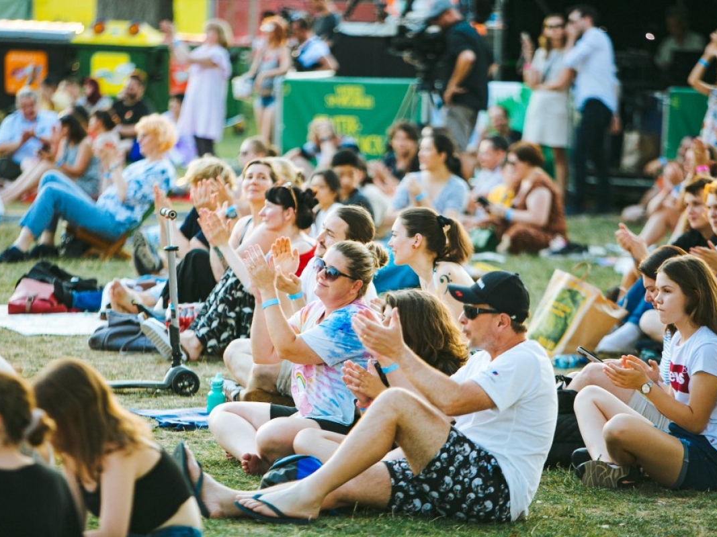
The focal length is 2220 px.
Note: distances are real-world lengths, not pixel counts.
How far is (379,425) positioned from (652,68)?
22.5 m

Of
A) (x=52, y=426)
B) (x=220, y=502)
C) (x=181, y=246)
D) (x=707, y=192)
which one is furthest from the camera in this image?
(x=181, y=246)

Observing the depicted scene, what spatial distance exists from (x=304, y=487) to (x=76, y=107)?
20.8 m

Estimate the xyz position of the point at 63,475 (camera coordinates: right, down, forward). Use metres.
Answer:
(-0.82, 0.58, 6.21)

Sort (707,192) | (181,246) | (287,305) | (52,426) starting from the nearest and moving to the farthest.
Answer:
(52,426)
(287,305)
(707,192)
(181,246)

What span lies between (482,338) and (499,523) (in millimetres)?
782

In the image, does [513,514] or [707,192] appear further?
[707,192]

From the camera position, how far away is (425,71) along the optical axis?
26.2 m

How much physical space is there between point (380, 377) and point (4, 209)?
17.1 metres

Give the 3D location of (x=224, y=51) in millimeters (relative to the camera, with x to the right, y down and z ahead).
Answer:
(-1876, -3050, 31191)

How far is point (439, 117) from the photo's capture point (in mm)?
26648

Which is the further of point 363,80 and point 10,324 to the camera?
point 363,80

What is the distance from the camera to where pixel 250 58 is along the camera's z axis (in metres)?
43.7

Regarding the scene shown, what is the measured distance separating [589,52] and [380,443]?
17.9 meters

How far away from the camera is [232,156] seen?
35.7 meters

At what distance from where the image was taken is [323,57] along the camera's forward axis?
30107mm

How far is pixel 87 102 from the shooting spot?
3269 centimetres

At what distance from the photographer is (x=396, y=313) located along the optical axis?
7.99 metres

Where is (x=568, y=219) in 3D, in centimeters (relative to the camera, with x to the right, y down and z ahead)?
(248, -58, 2635)

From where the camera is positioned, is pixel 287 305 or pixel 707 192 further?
pixel 707 192

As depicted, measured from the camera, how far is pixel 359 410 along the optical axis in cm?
975

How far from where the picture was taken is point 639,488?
9.64m

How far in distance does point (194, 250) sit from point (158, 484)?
8549mm
